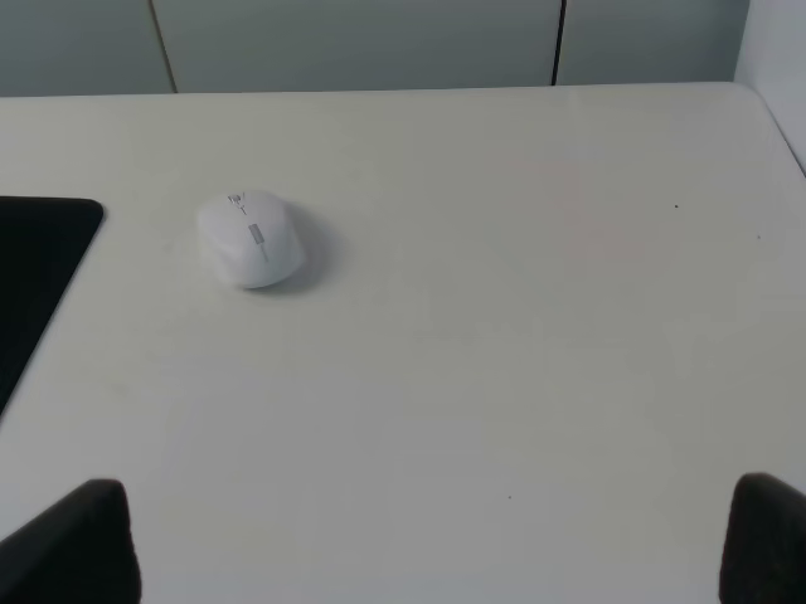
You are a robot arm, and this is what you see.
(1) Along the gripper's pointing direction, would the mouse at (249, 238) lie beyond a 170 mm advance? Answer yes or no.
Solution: yes
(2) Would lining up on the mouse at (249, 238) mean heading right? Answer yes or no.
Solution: no
